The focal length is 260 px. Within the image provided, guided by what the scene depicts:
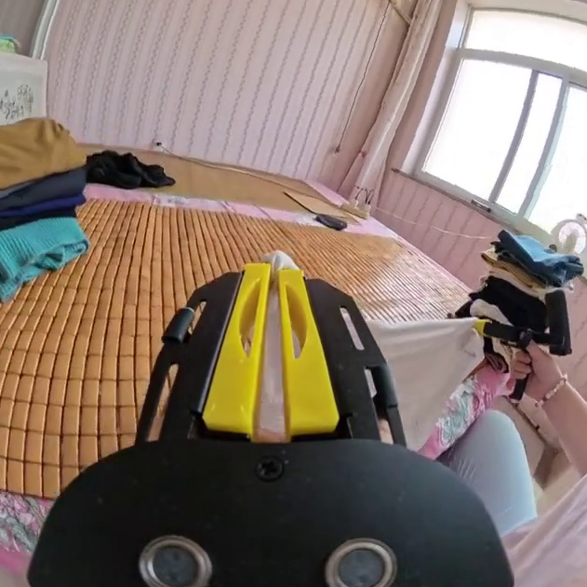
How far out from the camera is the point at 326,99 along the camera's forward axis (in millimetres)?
1936

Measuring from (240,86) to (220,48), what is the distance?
34.7cm

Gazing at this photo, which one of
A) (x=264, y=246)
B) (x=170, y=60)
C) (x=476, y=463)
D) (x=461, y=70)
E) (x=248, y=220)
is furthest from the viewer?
(x=461, y=70)

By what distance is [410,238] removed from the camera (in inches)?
87.42

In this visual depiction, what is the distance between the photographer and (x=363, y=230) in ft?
5.014

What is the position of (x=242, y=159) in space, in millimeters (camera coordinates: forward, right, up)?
(2021, -434, 1139)

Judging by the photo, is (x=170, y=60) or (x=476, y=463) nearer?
(x=476, y=463)

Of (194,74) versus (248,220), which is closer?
(248,220)

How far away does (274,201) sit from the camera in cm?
142.5

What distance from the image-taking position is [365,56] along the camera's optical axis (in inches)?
68.91

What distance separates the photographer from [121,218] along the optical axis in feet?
2.323

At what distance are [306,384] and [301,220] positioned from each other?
129.6cm

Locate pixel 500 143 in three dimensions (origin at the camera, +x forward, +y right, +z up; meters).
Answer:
(1.589, 1.798, 1.203)

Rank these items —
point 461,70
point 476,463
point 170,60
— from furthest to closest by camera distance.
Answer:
point 461,70 > point 170,60 > point 476,463

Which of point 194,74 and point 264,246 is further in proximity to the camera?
point 194,74

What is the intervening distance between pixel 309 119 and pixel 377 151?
2.362 feet

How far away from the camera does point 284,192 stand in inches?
65.73

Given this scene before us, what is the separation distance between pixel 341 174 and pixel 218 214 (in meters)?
1.975

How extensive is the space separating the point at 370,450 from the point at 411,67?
115.33 inches

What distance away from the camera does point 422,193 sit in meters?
2.125

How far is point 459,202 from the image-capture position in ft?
6.101

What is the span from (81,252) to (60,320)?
0.221m

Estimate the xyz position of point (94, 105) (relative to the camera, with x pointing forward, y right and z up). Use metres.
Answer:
(1.221, -1.442, 1.320)
